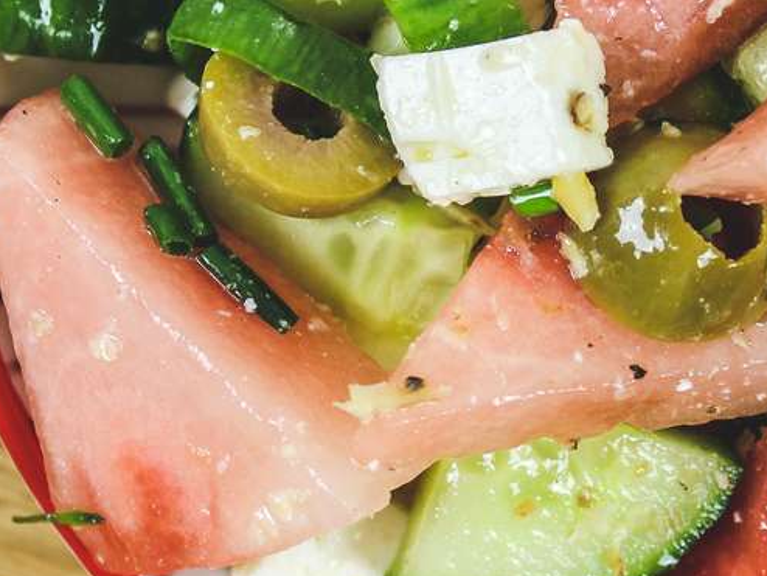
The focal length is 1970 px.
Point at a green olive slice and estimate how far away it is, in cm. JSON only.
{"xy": [674, 244], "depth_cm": 20.0}
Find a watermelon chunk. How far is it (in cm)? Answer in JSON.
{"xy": [162, 368], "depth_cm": 21.5}
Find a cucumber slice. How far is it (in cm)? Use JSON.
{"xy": [553, 528], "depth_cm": 21.8}
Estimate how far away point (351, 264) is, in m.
0.219
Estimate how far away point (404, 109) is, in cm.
20.3
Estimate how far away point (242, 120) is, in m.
0.210
